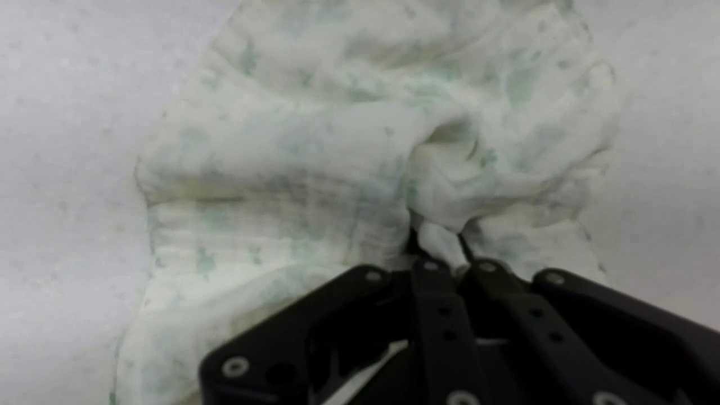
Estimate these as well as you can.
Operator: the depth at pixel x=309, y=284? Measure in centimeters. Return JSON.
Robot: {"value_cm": 15}
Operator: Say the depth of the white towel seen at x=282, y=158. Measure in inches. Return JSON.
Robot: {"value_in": 6}
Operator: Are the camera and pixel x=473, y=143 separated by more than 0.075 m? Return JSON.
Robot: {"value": true}
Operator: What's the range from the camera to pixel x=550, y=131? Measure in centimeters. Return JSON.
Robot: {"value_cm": 15}
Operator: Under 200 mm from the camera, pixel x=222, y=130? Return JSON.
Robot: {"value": true}
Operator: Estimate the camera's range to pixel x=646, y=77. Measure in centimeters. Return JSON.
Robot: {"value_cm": 16}
